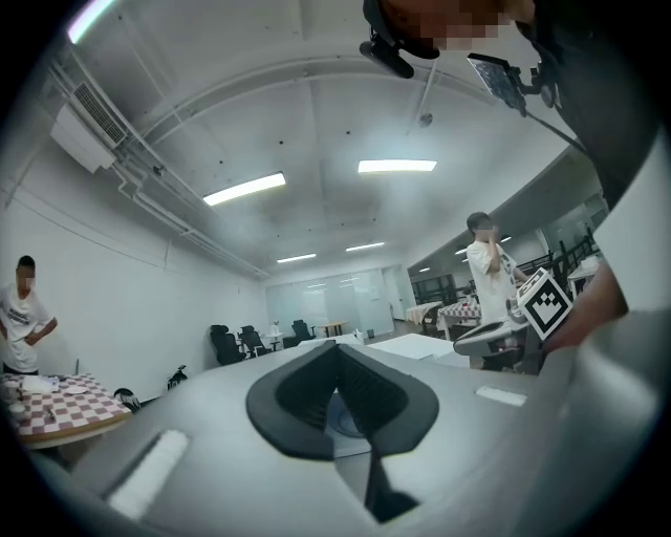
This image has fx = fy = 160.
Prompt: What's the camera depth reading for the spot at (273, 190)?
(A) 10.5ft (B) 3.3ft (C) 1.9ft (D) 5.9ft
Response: (A) 10.5ft

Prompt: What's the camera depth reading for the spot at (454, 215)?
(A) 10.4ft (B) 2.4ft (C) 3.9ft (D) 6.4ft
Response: (A) 10.4ft

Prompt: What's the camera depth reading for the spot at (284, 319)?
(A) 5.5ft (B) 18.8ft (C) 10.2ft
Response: (B) 18.8ft

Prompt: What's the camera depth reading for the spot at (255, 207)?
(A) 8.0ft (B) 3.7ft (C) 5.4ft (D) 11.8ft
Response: (D) 11.8ft

